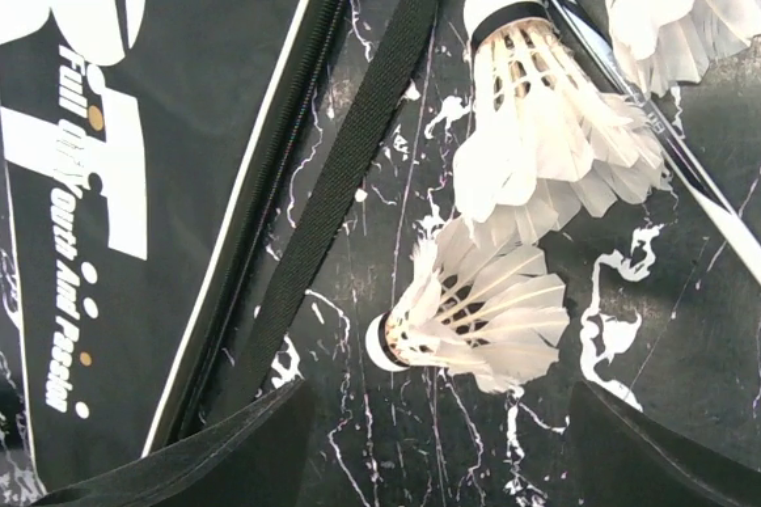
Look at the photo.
Question: As the wrist camera sees it, which direction, left or right, brings the gripper toward contact with the white feather shuttlecock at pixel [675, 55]?
Answer: Right.

Question: Does the white feather shuttlecock lie within pixel columns 0 to width / 2?
Answer: No.

